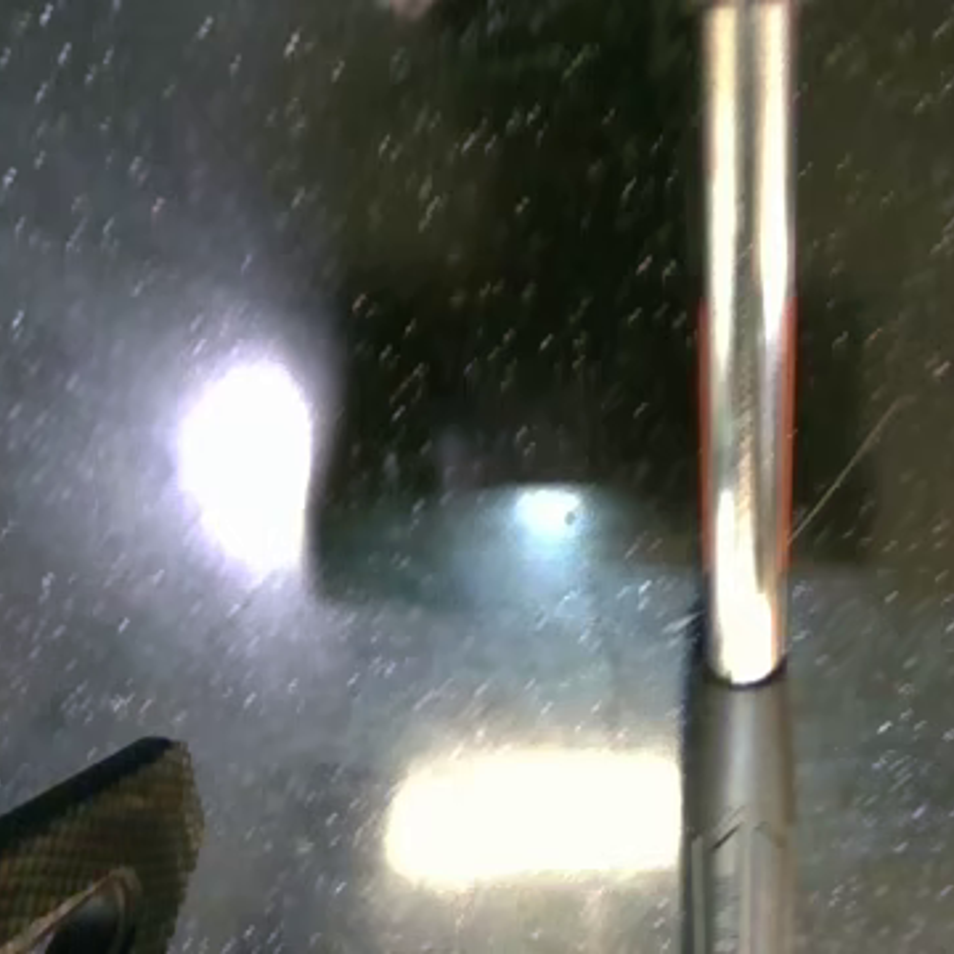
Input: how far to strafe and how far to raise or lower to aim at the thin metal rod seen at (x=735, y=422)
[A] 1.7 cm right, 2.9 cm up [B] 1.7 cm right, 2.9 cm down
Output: A
